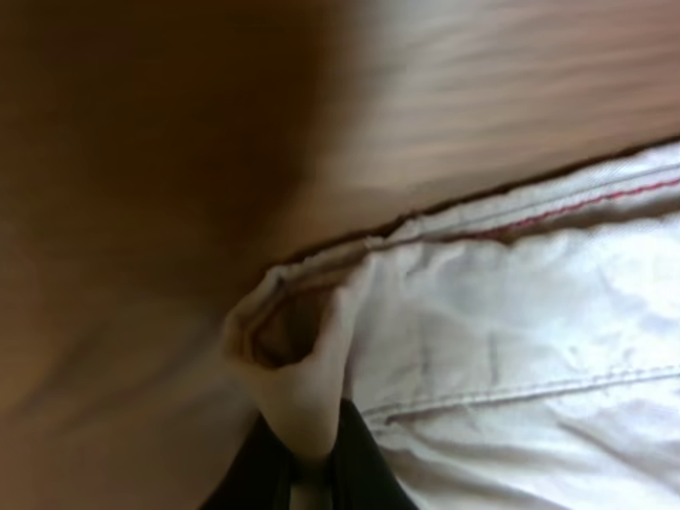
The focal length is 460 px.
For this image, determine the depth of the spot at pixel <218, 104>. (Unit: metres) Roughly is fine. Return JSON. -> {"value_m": 0.09}
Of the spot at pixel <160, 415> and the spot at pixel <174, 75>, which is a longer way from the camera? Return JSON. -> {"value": "spot at pixel <160, 415>"}
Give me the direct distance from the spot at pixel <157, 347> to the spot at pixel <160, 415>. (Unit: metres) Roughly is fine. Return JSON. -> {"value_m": 0.02}
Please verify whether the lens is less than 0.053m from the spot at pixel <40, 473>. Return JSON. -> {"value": false}
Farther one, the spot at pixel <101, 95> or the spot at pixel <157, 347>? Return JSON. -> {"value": "spot at pixel <157, 347>"}
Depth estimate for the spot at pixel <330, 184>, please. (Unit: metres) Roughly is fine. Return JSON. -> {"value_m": 0.09}
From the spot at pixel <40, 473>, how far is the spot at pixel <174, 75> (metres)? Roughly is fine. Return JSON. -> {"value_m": 0.12}
